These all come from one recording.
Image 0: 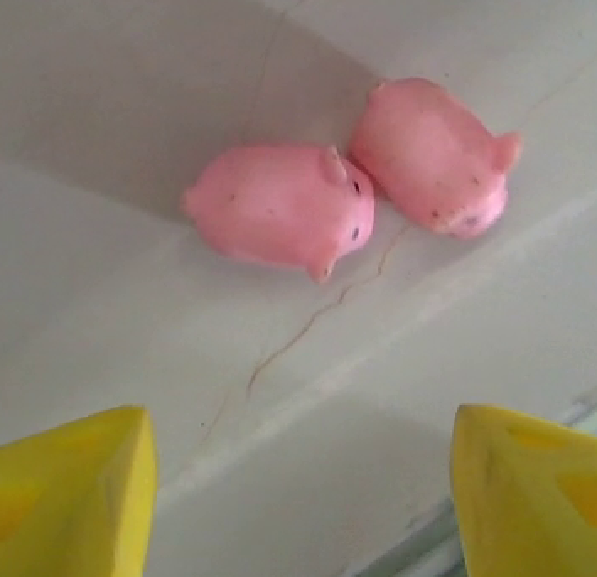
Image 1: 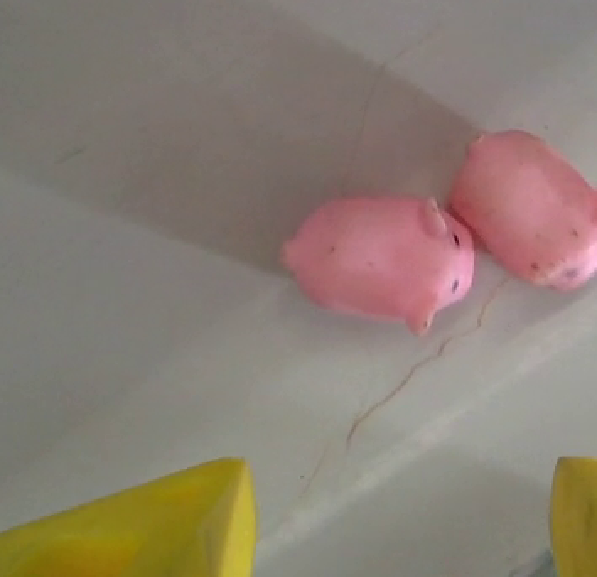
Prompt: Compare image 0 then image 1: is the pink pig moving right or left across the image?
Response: right

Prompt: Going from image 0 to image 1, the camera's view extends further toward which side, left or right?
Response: left

